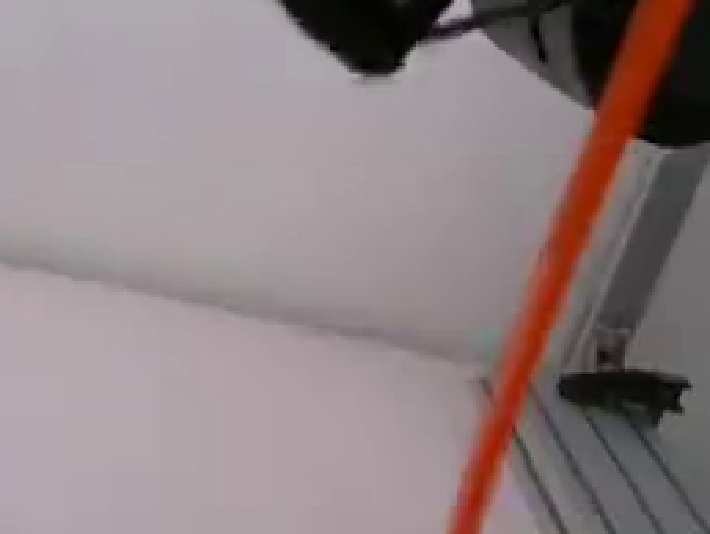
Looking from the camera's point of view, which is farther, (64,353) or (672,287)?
(672,287)

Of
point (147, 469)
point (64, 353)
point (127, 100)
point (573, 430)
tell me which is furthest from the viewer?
point (127, 100)

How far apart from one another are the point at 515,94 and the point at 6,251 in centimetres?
38.9

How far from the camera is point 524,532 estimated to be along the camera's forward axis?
619 millimetres

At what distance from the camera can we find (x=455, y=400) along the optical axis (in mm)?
748

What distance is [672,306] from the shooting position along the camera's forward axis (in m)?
0.924

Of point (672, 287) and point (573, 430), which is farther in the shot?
point (672, 287)

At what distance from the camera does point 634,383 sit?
773mm

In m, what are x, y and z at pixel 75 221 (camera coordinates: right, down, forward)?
(-0.203, -0.031, 0.805)

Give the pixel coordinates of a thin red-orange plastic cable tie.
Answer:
[560, 284]

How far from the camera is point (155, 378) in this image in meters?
0.660

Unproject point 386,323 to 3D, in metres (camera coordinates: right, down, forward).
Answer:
(0.026, 0.046, 0.855)

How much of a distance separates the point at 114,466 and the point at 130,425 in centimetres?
4.5

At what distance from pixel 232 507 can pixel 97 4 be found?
0.379 meters

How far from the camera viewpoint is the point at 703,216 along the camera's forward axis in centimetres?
89.9

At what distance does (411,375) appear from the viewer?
0.765 m

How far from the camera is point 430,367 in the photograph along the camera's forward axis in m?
0.783

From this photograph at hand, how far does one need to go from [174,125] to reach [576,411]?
349 millimetres
